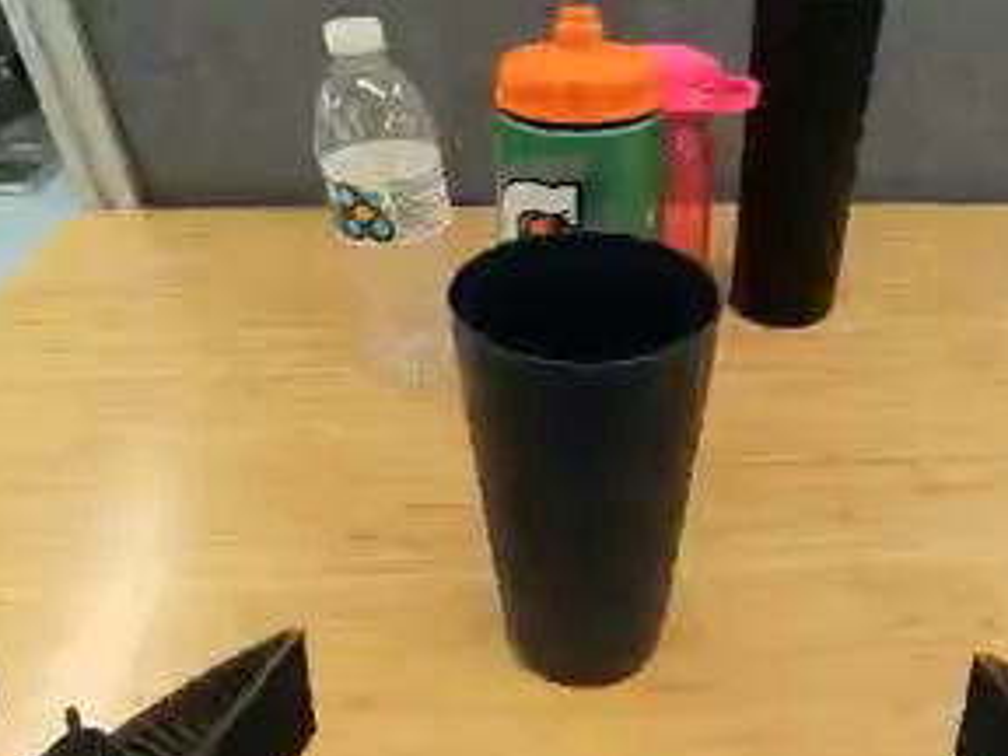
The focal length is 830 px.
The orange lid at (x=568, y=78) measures 6.3 cm across.
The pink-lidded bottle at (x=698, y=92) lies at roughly 47.4 cm from the camera.
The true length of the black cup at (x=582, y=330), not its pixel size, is 17.4 cm.
